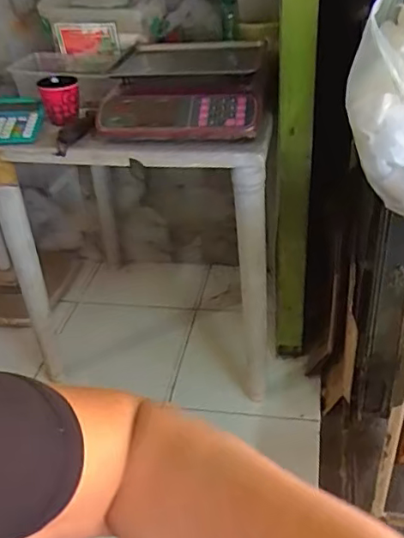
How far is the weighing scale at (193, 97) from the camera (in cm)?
120.6
